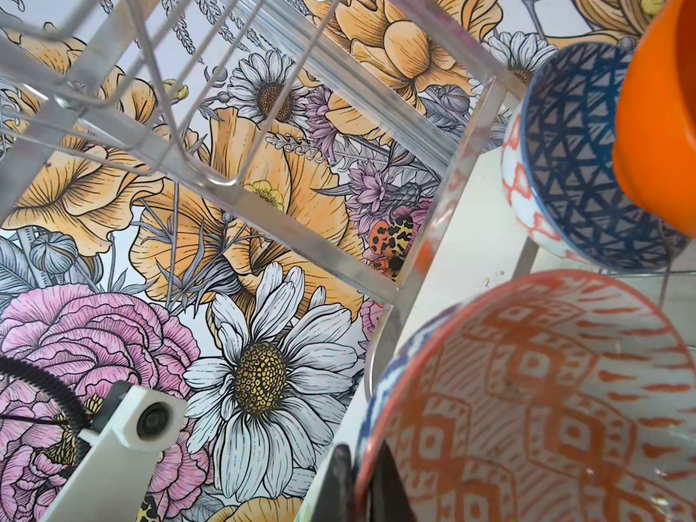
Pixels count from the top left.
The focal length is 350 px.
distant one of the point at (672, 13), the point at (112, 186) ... The point at (112, 186).
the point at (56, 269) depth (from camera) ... 46.7 cm.
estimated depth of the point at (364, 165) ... 58.2 cm.
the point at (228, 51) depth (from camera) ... 50.8 cm.
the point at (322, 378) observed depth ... 57.0 cm.
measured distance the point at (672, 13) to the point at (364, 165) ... 47.8 cm.
